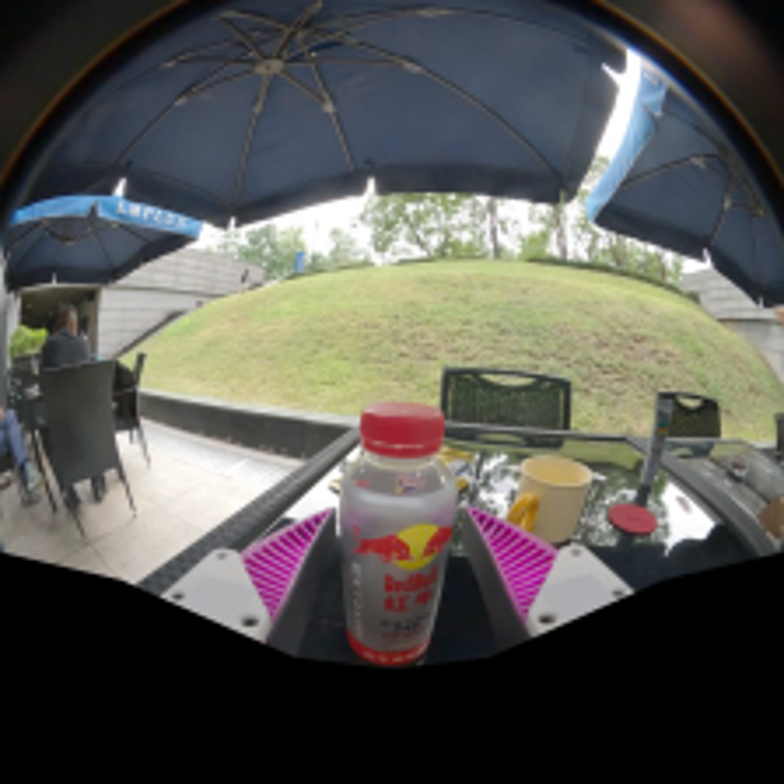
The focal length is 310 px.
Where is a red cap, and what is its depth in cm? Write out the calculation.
Pixel: (404, 432)
Edges: (362, 430), (442, 430)
Size in the image = 442 - 362 = 80 px
Real size: about 3.7 cm
Distance from the camera = focal length * real size / size in the image = 310 * 3.7 / 80 = 14.3 cm
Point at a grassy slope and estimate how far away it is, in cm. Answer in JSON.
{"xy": [288, 362], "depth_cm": 368.2}
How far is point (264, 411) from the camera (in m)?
2.266
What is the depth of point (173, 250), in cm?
201.3
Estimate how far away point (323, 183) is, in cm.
172.2
